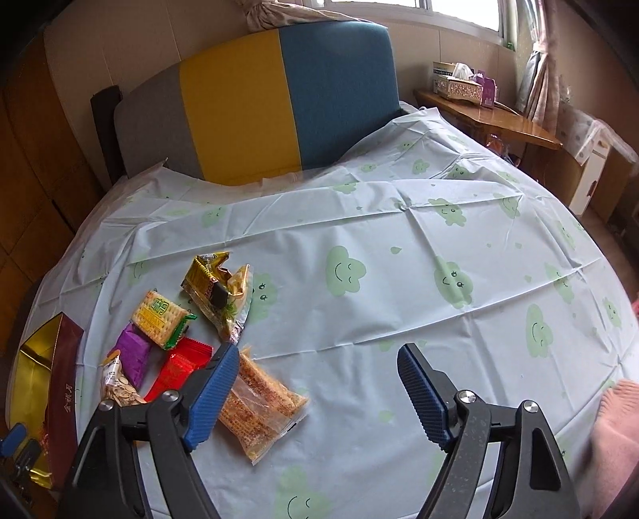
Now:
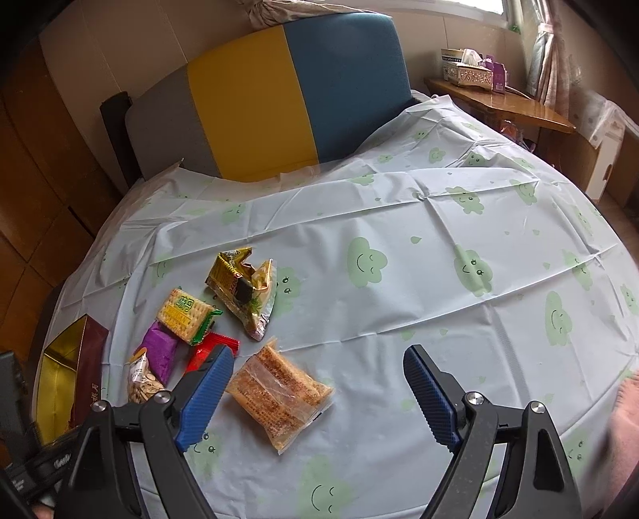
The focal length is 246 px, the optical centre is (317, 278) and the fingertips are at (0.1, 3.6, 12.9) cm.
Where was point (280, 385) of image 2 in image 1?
[253, 394]
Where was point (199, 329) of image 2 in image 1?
[173, 333]
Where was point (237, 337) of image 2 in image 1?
[211, 343]
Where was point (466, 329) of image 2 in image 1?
[445, 341]
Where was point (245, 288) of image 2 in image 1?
[221, 293]
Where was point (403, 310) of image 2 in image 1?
[381, 320]
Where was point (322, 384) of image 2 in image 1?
[297, 394]
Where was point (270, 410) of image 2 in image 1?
[243, 419]
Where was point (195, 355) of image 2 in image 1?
[168, 360]
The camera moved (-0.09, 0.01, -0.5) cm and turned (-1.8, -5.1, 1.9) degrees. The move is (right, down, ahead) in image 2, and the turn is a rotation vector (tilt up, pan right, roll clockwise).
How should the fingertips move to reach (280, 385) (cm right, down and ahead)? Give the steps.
In image 1: (253, 394)
Lens distortion: too large to triangulate
Depth by eye ≈ 19.1 cm
Right of the camera ≈ -3.1 cm
Down from the camera ≈ 8.9 cm
From the fingertips = (right, down, depth) - fingertips = (-3.1, 8.9, 19.1) - (0.1, 3.6, 12.9) = (-3.2, 5.3, 6.2) cm
Would closing now pinch that exact spot? no
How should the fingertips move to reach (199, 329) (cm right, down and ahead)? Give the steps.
In image 1: (173, 333)
Lens distortion: too large to triangulate
Depth by eye ≈ 23.9 cm
Right of the camera ≈ -12.7 cm
Down from the camera ≈ 5.4 cm
From the fingertips = (right, down, depth) - fingertips = (-12.7, 5.4, 23.9) - (0.1, 3.6, 12.9) = (-12.8, 1.8, 11.0) cm
Would closing now pinch that exact spot? no
